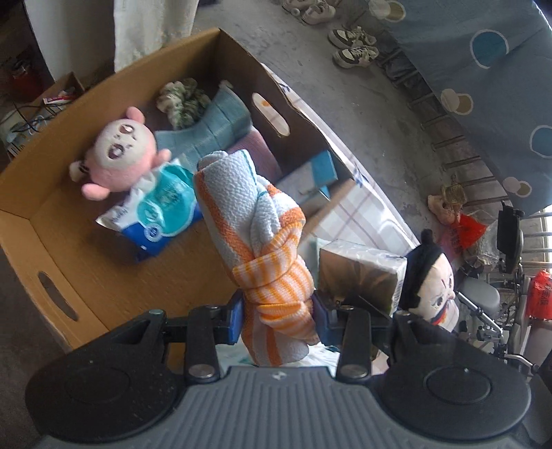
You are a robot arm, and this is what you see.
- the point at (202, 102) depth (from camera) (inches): 13.2
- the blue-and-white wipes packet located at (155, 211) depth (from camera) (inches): 11.4
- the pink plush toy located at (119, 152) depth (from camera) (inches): 9.9
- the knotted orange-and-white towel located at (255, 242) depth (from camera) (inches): 4.4
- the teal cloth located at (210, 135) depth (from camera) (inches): 12.2
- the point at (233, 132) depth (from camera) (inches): 13.0
